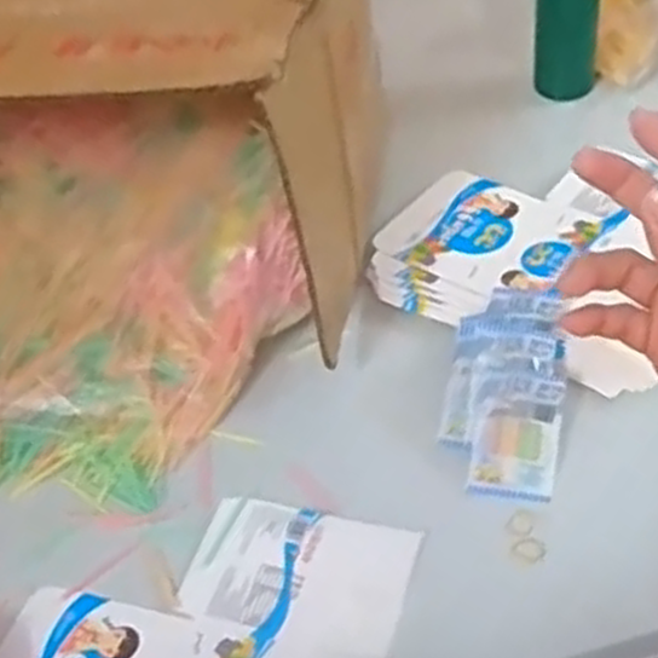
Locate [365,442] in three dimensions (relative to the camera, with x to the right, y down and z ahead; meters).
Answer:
(0.029, 0.088, 0.732)

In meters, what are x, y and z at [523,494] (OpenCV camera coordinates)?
(0.143, 0.122, 0.678)

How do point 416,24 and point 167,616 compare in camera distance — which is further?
point 416,24

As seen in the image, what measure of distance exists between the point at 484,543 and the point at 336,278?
237 mm

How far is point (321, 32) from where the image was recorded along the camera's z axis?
686 millimetres

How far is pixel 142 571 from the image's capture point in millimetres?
684

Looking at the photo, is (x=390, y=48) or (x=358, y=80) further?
(x=390, y=48)

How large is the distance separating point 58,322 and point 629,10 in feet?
2.275

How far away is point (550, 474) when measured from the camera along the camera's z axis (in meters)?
0.685

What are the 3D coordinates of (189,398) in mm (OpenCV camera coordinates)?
(-109, 56, 761)

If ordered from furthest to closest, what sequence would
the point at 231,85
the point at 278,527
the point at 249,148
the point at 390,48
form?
the point at 390,48
the point at 249,148
the point at 278,527
the point at 231,85

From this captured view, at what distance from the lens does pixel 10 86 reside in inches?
26.97

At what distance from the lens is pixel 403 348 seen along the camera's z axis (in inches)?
31.35

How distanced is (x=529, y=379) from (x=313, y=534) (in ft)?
0.657

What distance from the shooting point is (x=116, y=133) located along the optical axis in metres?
0.866

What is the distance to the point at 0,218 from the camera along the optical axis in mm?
867

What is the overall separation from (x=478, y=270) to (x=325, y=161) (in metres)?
0.198

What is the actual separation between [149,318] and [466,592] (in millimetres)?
353

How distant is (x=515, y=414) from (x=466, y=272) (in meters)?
0.176

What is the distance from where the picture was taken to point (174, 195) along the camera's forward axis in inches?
32.84

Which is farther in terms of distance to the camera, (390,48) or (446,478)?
(390,48)

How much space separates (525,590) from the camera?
630 millimetres

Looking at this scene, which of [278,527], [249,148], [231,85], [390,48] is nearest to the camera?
[231,85]
